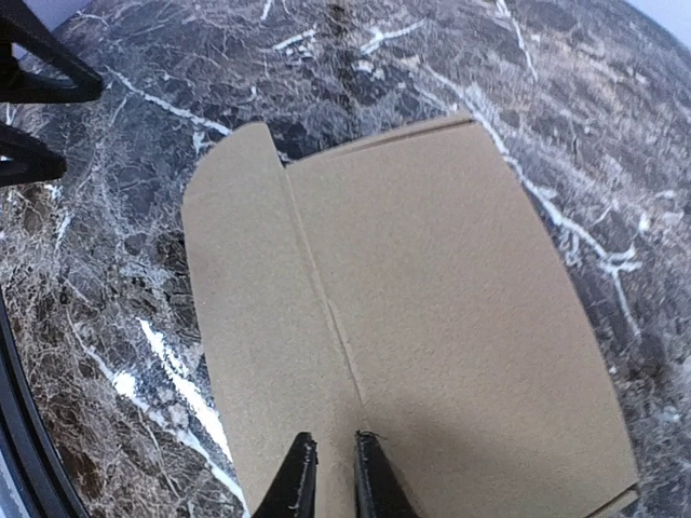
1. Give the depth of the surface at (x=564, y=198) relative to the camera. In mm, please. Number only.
193
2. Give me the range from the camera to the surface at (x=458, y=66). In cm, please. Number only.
23.9
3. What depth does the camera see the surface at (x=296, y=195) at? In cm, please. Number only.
14.3
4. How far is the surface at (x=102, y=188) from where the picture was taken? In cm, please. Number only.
23.2
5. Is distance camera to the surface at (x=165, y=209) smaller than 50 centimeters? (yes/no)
Yes.
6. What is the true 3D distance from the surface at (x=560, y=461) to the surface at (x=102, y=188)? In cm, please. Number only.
30.9
